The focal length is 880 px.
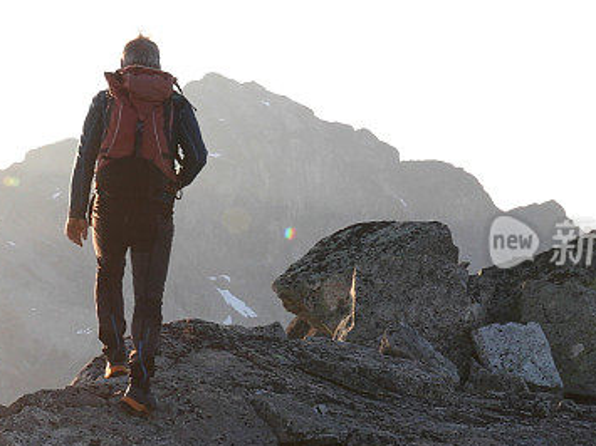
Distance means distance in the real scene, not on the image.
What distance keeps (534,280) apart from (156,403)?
32.4 ft

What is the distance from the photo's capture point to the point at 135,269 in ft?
32.8

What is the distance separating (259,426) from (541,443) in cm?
402

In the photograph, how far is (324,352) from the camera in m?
13.2

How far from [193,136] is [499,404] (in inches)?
256

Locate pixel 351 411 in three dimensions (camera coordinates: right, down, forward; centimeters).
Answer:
(67, 243, 1143)

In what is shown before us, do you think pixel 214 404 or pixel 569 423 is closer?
pixel 214 404

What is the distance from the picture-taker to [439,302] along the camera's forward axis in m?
16.4

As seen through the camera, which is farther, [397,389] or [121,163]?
[397,389]

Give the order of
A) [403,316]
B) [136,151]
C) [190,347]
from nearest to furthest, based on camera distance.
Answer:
1. [136,151]
2. [190,347]
3. [403,316]

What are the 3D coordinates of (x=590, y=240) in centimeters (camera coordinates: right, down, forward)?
(600, 38, 1915)

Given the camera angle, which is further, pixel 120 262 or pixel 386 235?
pixel 386 235

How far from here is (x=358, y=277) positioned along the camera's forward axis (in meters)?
16.5

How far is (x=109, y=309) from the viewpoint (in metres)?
10.6

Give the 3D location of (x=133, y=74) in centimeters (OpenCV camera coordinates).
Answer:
(-180, -162, 947)

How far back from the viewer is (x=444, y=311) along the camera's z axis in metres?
16.3

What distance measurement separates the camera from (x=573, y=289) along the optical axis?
1744 centimetres

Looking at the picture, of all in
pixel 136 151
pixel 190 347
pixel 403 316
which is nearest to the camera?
pixel 136 151

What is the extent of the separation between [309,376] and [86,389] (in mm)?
3740

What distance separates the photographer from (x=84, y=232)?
9921mm

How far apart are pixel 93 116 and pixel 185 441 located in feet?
12.2

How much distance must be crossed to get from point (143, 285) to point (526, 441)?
5.50 metres

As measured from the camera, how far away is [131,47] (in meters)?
9.72
